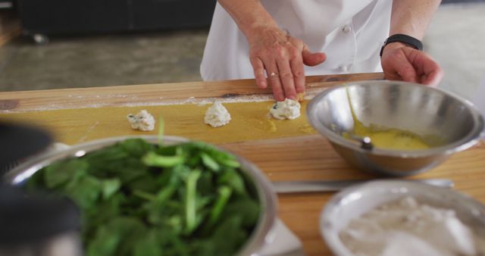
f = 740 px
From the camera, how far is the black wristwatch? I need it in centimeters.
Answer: 120.4 centimetres from the camera.
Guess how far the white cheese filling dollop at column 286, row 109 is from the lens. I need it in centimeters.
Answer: 109.5 centimetres or so.
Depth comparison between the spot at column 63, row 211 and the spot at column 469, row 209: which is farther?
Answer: The spot at column 469, row 209 is the farther one.
